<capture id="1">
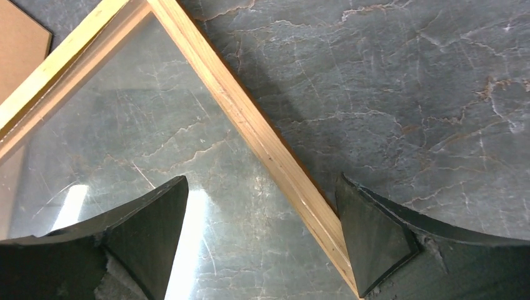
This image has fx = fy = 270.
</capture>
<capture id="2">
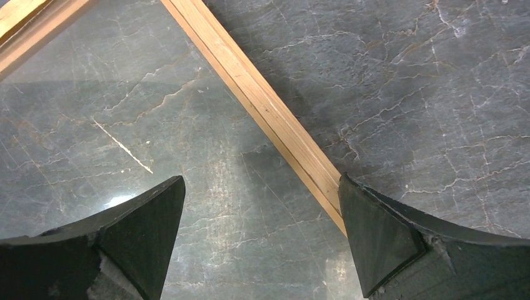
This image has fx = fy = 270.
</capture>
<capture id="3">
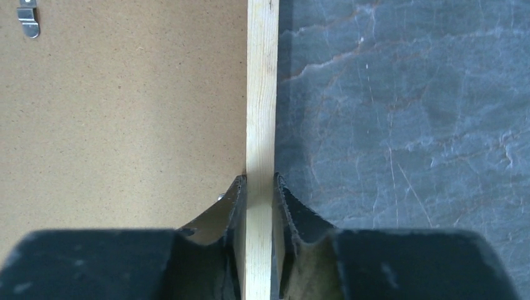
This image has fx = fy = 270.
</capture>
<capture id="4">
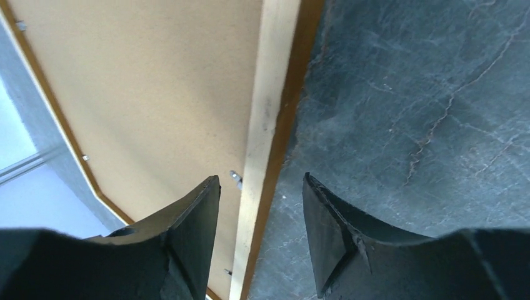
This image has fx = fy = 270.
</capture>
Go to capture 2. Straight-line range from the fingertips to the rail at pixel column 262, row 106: 1.8 inches.
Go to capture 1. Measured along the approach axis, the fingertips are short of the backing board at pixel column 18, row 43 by 6.5 inches.
